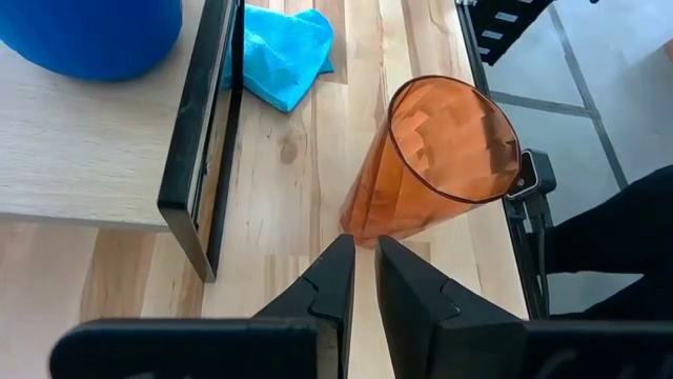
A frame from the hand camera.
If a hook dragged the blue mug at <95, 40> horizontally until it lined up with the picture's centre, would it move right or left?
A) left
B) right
B
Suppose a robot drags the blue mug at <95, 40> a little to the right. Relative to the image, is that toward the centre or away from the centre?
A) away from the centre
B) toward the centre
B
